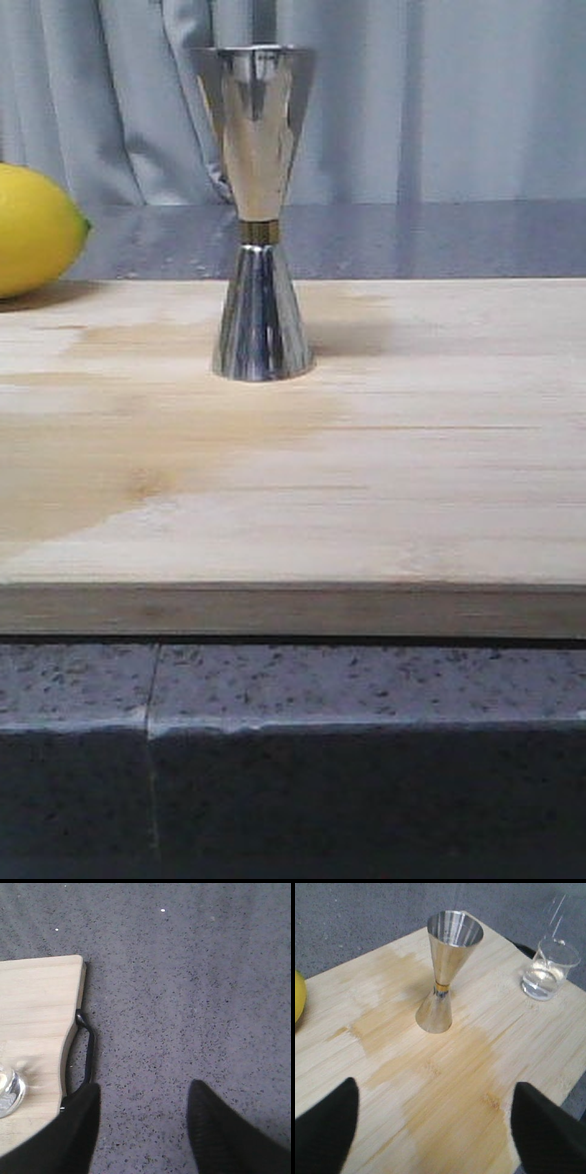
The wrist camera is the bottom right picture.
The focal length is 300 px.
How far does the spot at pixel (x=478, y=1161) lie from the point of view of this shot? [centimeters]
24.9 cm.
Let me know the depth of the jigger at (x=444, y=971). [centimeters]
26.0 cm.
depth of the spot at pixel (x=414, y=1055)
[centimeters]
29.9 cm.
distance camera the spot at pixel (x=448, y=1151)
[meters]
0.249 m.
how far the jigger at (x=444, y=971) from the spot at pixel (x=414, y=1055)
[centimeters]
9.1 cm.
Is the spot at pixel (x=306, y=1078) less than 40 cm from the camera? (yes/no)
Yes.
